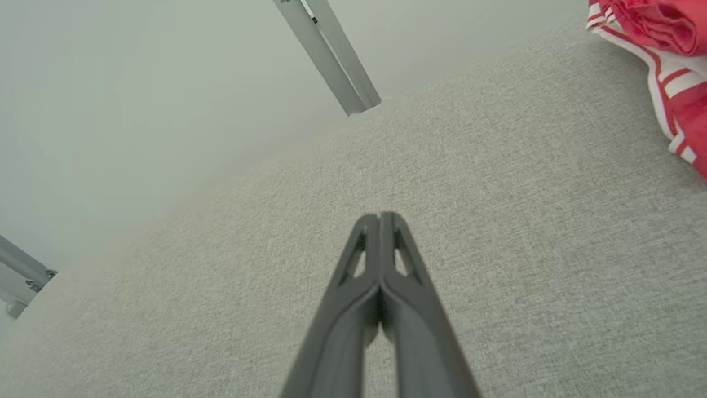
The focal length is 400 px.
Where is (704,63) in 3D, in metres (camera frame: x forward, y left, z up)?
(0.170, -0.157, 0.061)

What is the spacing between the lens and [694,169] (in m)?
0.19

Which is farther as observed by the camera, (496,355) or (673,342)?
(496,355)

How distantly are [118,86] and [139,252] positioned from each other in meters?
0.46

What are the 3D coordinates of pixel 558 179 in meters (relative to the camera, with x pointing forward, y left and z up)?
(0.228, -0.118, 0.012)

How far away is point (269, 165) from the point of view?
0.47 m

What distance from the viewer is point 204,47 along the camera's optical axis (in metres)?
0.72

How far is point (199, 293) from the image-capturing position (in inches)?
13.21

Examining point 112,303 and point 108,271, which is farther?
point 108,271

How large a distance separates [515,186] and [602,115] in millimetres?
74

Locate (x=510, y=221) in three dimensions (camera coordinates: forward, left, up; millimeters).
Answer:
(224, -88, -13)

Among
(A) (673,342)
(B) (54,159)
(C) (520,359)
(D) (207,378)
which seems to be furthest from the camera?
(B) (54,159)

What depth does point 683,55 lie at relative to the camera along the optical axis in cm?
16.5

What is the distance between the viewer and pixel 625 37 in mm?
251

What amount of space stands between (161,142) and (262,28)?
0.35 metres

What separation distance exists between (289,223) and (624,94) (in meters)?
0.26

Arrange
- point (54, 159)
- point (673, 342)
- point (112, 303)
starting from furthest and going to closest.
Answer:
point (54, 159) → point (112, 303) → point (673, 342)

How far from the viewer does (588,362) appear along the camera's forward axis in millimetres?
160

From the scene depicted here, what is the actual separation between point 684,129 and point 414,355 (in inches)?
7.55

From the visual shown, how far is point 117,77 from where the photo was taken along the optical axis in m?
0.77

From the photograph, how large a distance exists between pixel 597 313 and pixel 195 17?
0.73 meters

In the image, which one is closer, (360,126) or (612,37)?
(612,37)

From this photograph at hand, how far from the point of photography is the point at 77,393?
0.33m
